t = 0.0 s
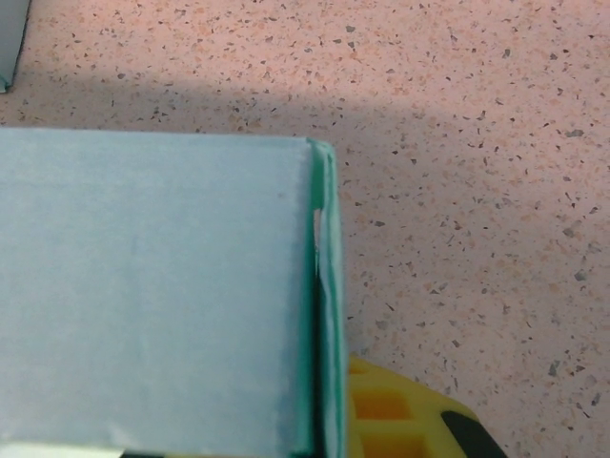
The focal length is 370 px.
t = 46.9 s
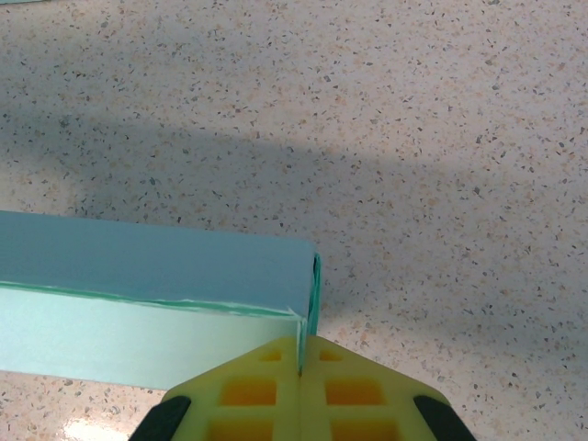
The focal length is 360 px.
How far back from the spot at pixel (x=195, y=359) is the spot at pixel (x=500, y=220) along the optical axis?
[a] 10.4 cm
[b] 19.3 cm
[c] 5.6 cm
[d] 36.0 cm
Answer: a
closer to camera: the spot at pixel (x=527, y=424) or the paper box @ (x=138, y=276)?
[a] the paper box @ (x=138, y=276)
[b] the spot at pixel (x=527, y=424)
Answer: a
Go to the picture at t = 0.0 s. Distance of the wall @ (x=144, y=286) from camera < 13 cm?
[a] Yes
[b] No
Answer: a
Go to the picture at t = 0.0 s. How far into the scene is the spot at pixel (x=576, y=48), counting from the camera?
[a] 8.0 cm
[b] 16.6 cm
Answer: b
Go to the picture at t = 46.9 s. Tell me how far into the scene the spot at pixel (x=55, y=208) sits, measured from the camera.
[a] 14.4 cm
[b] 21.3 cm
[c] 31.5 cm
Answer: b
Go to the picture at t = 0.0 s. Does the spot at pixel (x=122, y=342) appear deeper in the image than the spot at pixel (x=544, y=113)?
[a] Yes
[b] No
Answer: b
